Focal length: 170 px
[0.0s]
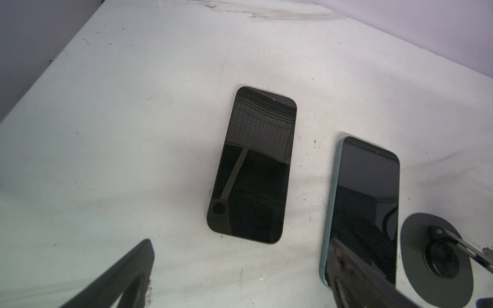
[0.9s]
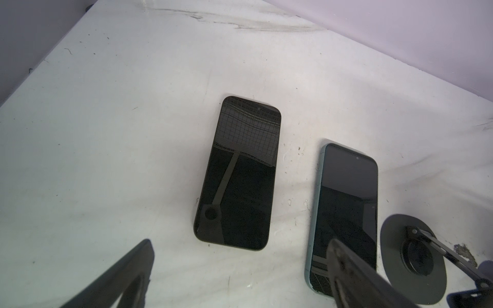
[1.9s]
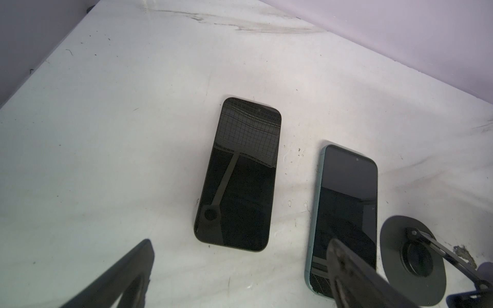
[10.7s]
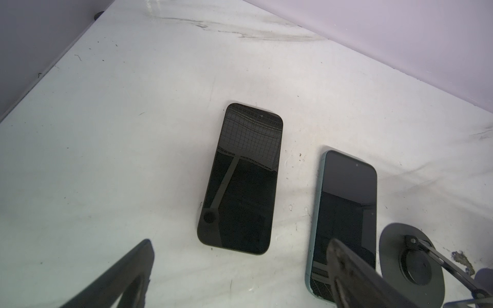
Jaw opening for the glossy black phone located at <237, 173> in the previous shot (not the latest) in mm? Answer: 73 millimeters.
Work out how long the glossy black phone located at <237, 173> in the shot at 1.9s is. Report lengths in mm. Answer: 150 millimeters.
